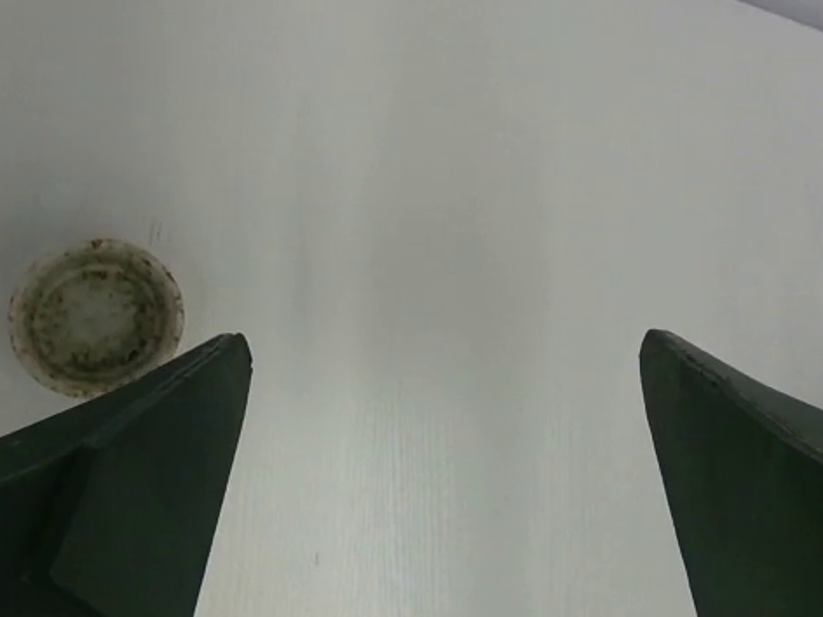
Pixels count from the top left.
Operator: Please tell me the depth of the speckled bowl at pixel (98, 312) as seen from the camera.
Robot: 33.5 cm
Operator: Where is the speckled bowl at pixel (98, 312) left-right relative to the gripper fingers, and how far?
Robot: 17.0 cm to the left
